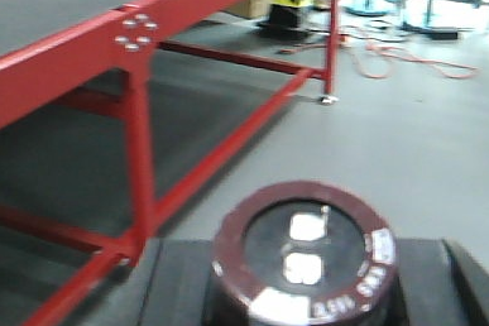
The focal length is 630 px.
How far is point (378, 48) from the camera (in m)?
3.16
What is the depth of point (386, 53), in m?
3.12
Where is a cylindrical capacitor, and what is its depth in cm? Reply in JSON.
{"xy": [305, 255], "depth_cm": 9.7}
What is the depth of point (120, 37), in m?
1.26
